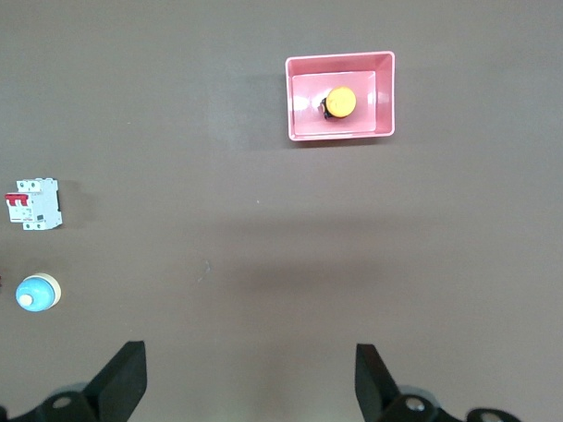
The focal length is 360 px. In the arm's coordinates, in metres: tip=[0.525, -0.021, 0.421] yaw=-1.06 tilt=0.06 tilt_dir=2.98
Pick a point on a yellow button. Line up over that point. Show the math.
Yellow button: pixel (340, 102)
Going straight down, the gripper lands at: (279, 216)
Error right in the image ~ 0.085 m
Error up in the image ~ 0.164 m
Image right, in the arm's axes = (cos(yaw), sin(yaw)) = (cos(-1.06), sin(-1.06)) = (0.489, -0.872)
Image up, in the arm's axes = (-sin(yaw), cos(yaw)) = (0.872, 0.489)
Move = error right * image right + error up * image up = 0.085 * (0.489, -0.872) + 0.164 * (0.872, 0.489) = (0.185, 0.006) m
Target = tip + move = (0.525, -0.021) + (0.185, 0.006) = (0.710, -0.015) m
Distance to move = sqrt(0.185**2 + 0.006**2) = 0.185 m
Lined up already (within 0.02 m)? 0.185 >= 0.02, so no
